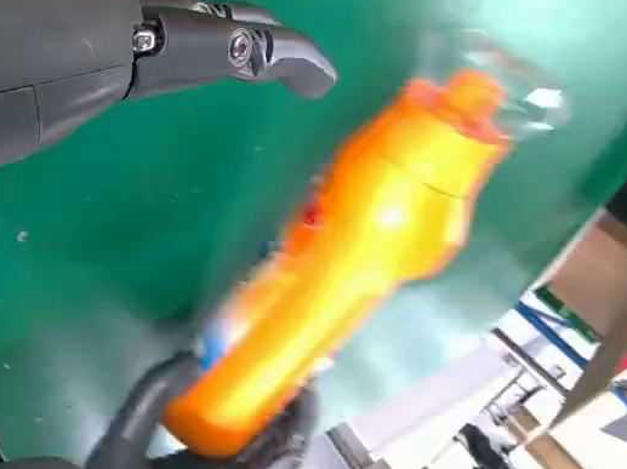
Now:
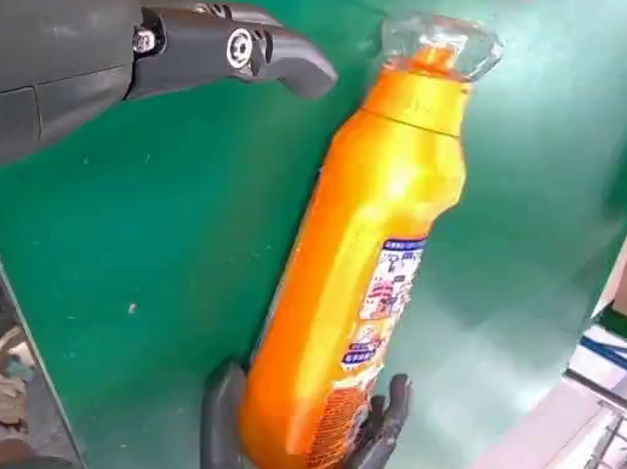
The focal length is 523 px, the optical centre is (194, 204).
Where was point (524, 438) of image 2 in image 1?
[434, 379]
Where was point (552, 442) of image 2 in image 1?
[457, 387]
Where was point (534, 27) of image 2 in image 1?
out of view
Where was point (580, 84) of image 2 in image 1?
[591, 67]
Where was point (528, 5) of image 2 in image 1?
out of view
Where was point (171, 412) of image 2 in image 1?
[77, 336]
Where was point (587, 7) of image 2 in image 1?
out of view
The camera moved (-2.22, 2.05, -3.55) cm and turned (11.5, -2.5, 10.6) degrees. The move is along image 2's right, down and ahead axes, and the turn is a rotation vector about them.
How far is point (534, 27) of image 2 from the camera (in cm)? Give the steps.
Match in image 1: out of view, so can't triangulate
Depth: about 36.9 cm
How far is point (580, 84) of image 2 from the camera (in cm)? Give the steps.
Match in image 1: (591, 67)
Lens distortion: too large to triangulate
Depth: about 43.8 cm
